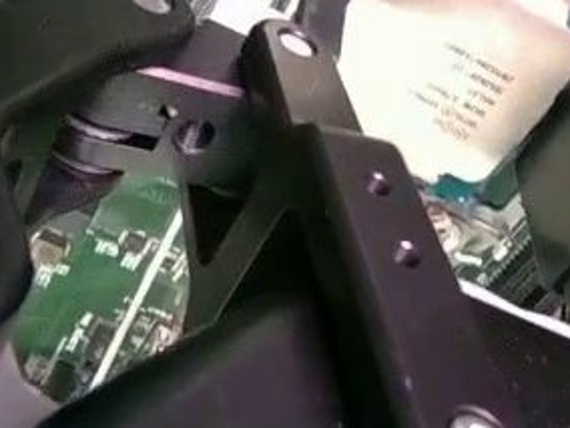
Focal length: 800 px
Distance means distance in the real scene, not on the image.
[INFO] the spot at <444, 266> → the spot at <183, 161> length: 4.2 cm
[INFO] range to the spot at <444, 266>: 7.9 cm
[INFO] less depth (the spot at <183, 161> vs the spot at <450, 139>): the spot at <183, 161>
